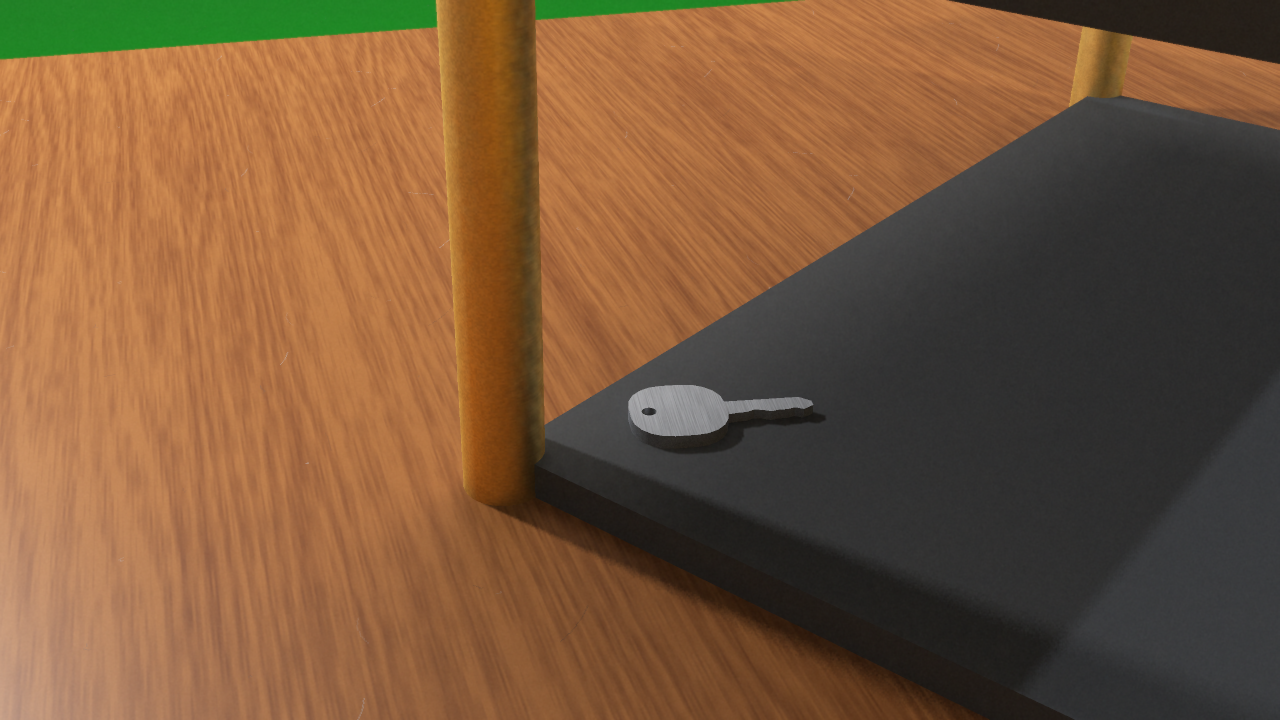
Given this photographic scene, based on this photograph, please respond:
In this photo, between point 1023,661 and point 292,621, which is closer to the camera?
point 1023,661

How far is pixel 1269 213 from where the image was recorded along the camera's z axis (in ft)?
1.677

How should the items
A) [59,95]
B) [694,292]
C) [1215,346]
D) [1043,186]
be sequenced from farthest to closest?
1. [59,95]
2. [1043,186]
3. [694,292]
4. [1215,346]

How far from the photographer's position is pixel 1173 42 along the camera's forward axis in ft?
0.718

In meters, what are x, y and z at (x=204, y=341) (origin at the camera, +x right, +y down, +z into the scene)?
(-0.135, -0.006, 0.436)

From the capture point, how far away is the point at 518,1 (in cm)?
30.1

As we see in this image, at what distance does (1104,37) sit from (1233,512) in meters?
0.326

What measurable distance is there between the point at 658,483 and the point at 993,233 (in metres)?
0.198

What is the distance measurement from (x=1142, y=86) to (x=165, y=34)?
374.8cm

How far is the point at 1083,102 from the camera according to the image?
61.8 cm

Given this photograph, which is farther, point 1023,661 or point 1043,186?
point 1043,186

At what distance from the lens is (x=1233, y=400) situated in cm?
39.3

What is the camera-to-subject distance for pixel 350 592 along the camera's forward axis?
0.329m

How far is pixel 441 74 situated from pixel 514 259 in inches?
1.80

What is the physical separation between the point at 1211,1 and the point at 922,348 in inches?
8.28

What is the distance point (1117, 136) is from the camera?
58.1cm

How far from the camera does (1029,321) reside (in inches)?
17.05

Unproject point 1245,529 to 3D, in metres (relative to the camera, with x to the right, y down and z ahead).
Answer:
(0.146, 0.041, 0.339)

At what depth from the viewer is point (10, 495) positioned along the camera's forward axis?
362 mm

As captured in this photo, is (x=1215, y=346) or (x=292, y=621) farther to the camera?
(x=1215, y=346)

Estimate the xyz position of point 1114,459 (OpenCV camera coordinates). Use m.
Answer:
(0.123, 0.026, 0.365)

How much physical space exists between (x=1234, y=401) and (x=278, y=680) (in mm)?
266

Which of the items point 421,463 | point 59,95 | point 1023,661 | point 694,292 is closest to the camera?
point 1023,661
